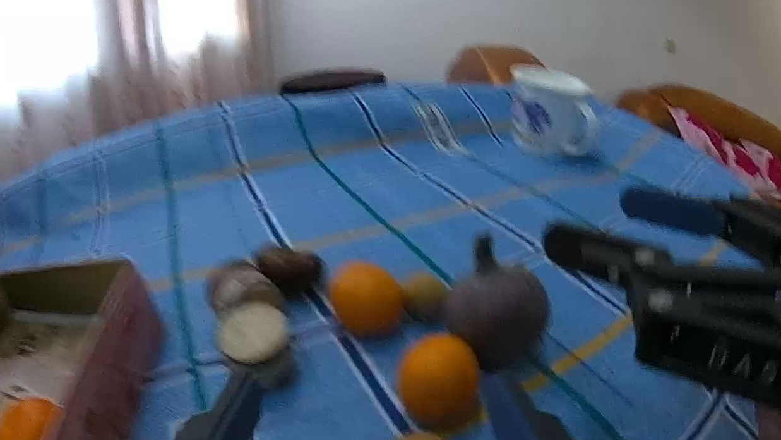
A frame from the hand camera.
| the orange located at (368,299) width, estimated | 4 cm |
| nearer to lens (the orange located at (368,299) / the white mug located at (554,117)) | the orange |
